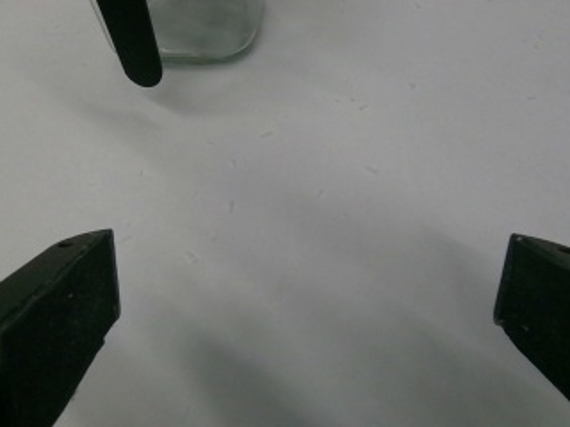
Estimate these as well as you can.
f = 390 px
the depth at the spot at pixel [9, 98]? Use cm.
17.3 cm
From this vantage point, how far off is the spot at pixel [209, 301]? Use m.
0.122 m
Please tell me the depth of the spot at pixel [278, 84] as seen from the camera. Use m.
0.175 m
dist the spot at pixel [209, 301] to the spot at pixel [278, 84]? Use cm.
10.4 cm
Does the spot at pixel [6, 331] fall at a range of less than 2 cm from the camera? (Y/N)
N
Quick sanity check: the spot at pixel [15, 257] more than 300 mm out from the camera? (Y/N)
N
